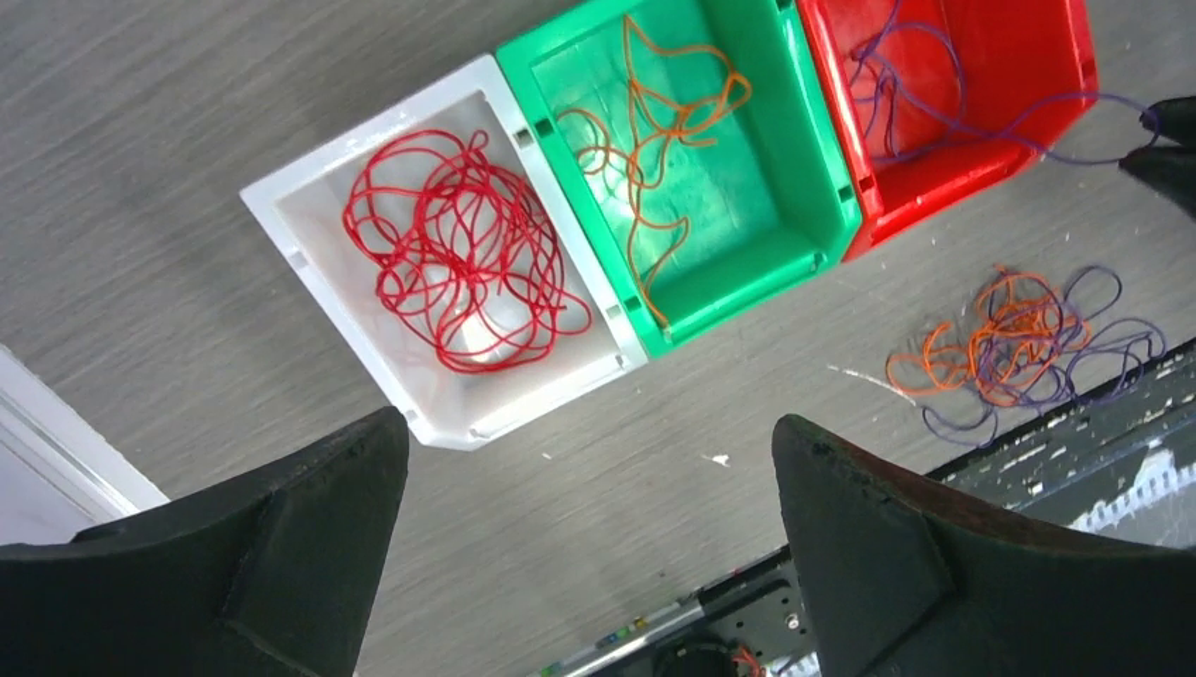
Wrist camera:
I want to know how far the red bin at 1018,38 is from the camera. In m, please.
0.294m

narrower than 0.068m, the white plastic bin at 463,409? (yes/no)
no

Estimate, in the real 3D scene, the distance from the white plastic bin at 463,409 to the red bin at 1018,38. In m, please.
0.344m

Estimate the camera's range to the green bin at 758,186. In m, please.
0.353m

